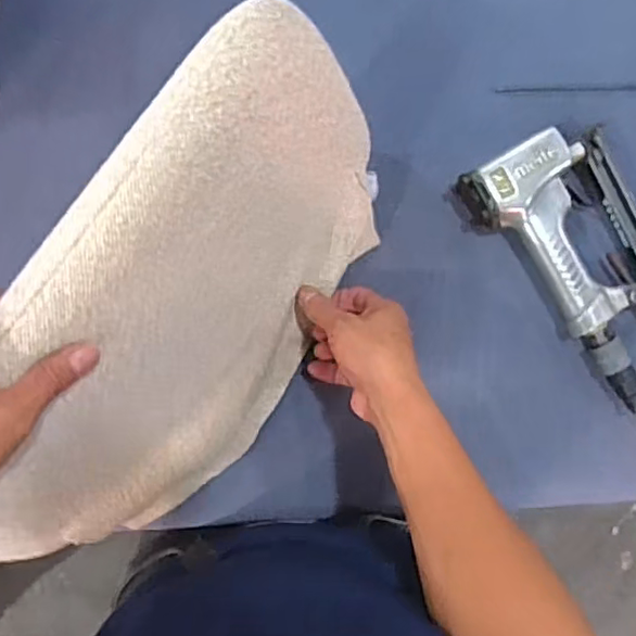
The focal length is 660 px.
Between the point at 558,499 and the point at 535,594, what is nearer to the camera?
the point at 535,594

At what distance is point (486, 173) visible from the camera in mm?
555

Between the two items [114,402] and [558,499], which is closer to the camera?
[114,402]

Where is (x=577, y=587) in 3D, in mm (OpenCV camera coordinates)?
(558, 578, 1307)

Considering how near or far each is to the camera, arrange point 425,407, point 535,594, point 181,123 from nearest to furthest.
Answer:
point 535,594 → point 181,123 → point 425,407

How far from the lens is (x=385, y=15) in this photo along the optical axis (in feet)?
2.07

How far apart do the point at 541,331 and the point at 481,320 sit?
5.7cm

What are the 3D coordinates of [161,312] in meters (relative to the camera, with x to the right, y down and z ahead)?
(-0.097, -0.001, 0.438)

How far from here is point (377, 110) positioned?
0.61 metres

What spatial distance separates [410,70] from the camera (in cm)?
62.7

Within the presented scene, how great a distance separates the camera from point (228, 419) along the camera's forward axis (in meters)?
0.55

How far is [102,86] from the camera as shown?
0.63 m

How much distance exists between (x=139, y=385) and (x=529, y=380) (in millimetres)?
337

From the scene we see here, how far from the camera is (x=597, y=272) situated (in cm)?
58.8

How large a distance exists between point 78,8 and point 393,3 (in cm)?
26.5

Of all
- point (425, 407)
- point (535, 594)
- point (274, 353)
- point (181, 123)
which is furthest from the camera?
point (274, 353)

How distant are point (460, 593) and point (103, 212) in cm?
29.6

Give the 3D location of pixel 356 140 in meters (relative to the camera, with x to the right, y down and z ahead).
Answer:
(0.033, -0.132, 0.532)

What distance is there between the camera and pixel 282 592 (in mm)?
412

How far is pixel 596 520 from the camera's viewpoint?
1314 millimetres

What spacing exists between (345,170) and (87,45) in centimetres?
25.5

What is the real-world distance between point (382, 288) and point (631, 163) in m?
0.25

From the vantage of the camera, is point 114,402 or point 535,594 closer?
point 535,594
